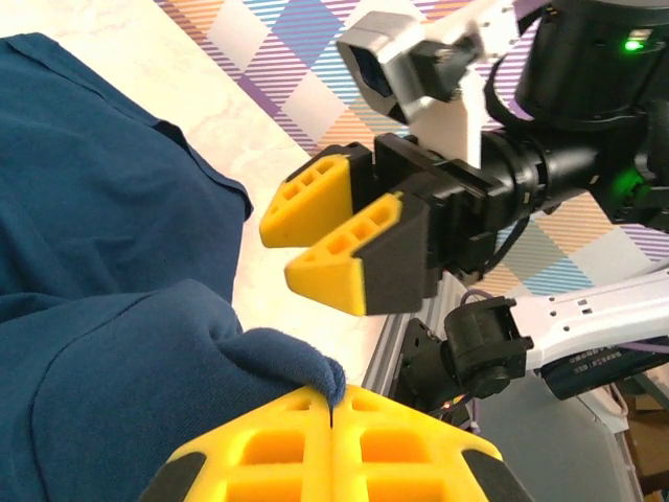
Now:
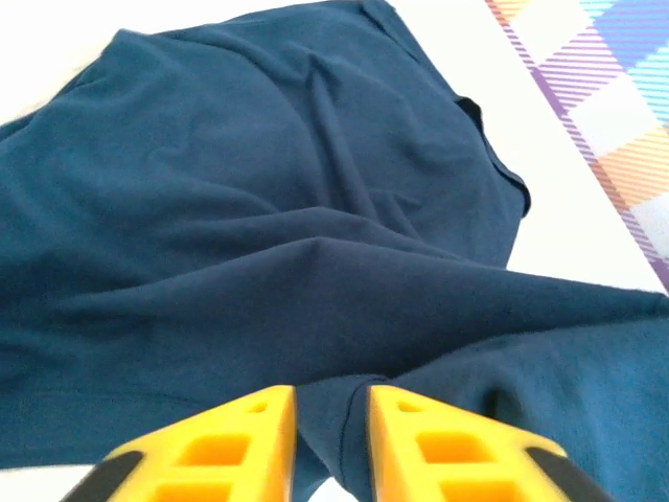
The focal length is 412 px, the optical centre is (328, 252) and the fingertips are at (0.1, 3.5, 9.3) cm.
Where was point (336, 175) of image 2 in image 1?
[7, 245]
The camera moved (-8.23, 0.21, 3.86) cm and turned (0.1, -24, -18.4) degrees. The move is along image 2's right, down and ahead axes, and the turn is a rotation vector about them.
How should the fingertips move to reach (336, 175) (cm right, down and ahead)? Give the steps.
In image 1: (7, 245)
Lens distortion: small
With the camera's turn undone = (7, 245) rotated by (-0.1, 24, 18.4) degrees = (238, 189)
Disparity in x = 238 − 336 = -98 px
Pixels from centre = 238 − 328 = -90 px
Depth = (focal length × move right − pixels from centre × move ahead) ÷ disparity = (412 × (-8.23) − (-90) × 3.86) ÷ (-98) = (-3390.76 − (-347.4)) ÷ (-98) = -3043.36 ÷ (-98) = 31.1 cm
Right of the camera = (x − centre x) × depth ÷ focal length = (336 − 328) × 31.1 ÷ 412 = 0.6 cm
Down from the camera = (y − centre y) × depth ÷ focal length = (175 − 252) × 31.1 ÷ 412 = -5.8 cm
Offset = (right, down, depth) − fingertips = (0.6, -5.8, 31.1) − (0.1, 3.5, 9.3) = (0.5, -9.3, 21.8) cm
Between the fingers? no
